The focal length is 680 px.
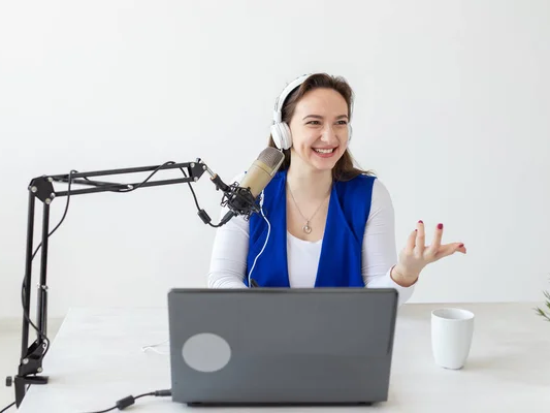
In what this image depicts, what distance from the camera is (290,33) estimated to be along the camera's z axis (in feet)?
11.1

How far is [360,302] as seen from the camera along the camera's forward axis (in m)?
1.15

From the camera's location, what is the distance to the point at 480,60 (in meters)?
3.46

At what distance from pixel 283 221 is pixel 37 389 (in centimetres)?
93

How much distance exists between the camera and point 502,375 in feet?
4.59

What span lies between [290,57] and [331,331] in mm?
2420

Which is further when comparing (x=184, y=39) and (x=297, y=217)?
(x=184, y=39)

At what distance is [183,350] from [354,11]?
258 centimetres

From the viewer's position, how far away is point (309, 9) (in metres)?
3.36

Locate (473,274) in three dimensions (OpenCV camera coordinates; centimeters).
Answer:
(107, 36, 366)

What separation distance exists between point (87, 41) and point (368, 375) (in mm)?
2625

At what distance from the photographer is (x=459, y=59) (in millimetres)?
3454

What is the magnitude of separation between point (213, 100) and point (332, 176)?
1412 mm

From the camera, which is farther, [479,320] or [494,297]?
[494,297]

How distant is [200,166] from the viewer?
1.47 meters

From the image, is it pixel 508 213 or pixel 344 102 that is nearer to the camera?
pixel 344 102

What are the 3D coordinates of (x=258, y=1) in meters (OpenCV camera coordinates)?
(-0.08, -1.01, 3.34)

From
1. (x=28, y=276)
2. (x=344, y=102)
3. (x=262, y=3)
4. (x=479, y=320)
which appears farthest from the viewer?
(x=262, y=3)

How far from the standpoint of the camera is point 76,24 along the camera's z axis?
10.8 feet

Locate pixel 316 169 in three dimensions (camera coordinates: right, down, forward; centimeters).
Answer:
(12, -11, 204)

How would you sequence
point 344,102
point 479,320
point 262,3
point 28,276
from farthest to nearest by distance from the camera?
point 262,3 → point 344,102 → point 479,320 → point 28,276

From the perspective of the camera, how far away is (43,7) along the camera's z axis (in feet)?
10.8

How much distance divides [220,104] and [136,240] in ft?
2.69
